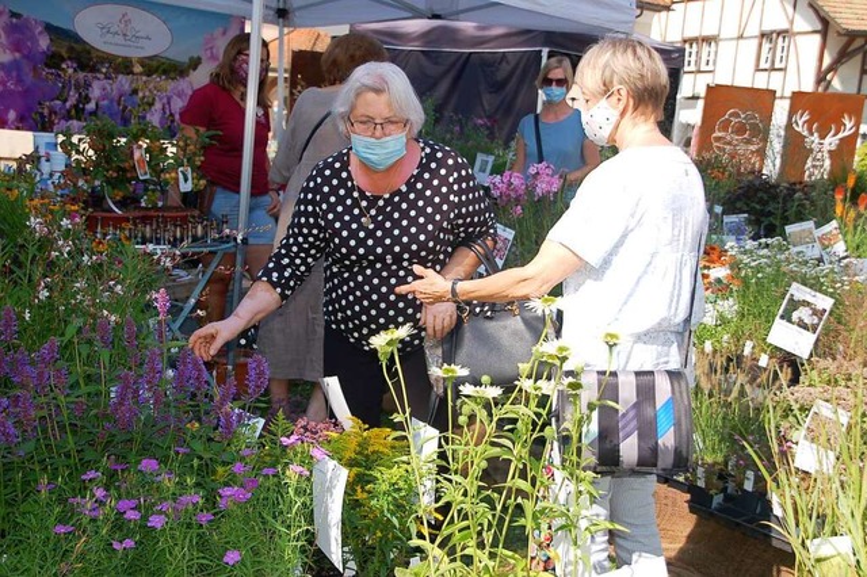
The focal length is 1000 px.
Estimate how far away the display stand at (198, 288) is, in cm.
405.9
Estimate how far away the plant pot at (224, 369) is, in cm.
421.1
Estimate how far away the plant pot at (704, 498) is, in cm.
354.9
